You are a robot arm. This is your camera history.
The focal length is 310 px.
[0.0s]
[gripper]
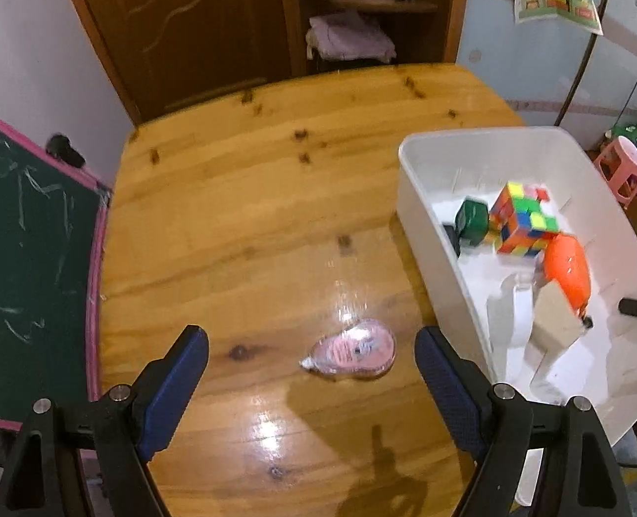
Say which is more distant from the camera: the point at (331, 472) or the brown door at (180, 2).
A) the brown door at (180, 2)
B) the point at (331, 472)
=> A
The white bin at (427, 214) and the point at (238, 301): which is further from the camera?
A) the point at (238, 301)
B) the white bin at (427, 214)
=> A
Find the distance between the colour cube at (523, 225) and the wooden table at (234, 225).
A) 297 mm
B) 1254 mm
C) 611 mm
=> A
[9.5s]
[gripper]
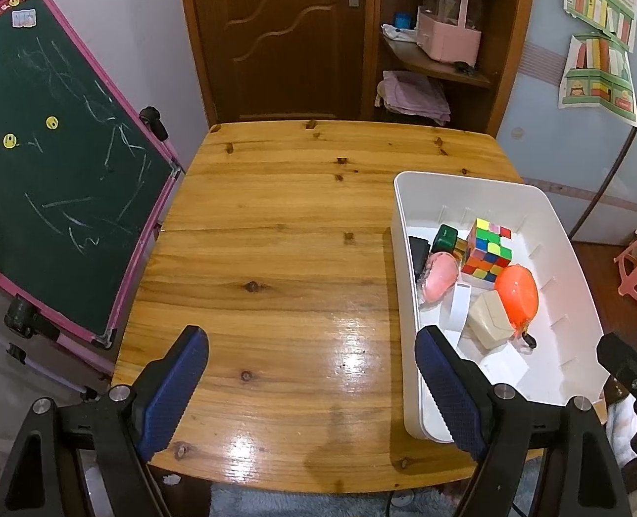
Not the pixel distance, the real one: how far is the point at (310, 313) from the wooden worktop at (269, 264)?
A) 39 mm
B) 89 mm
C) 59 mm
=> B
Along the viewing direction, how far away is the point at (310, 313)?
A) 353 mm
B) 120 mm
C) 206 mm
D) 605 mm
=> A
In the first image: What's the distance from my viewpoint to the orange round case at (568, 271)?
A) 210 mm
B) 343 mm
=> A
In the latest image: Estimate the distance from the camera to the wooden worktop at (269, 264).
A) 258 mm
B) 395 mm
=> B
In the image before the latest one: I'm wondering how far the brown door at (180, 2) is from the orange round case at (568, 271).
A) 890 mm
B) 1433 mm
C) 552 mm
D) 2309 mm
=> B
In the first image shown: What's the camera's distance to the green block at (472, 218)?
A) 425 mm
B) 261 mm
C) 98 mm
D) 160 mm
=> B
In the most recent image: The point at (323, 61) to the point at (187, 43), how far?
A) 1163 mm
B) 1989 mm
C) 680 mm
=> C
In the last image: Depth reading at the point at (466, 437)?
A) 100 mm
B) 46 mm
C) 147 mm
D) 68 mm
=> D
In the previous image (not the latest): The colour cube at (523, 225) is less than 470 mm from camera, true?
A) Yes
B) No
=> A
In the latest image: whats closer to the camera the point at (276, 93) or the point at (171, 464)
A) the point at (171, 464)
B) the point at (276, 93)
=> A
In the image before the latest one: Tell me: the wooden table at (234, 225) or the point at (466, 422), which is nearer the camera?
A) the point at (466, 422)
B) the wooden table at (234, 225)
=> A
